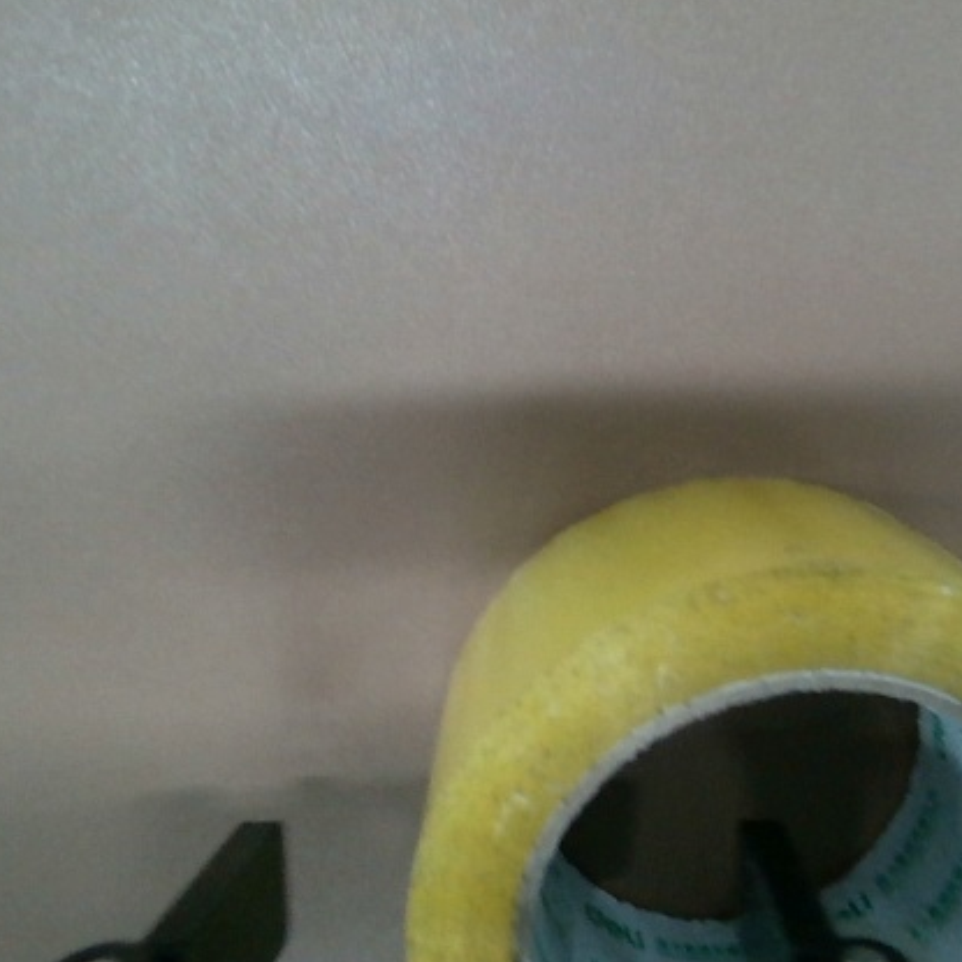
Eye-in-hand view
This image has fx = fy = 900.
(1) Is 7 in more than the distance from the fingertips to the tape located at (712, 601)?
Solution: yes
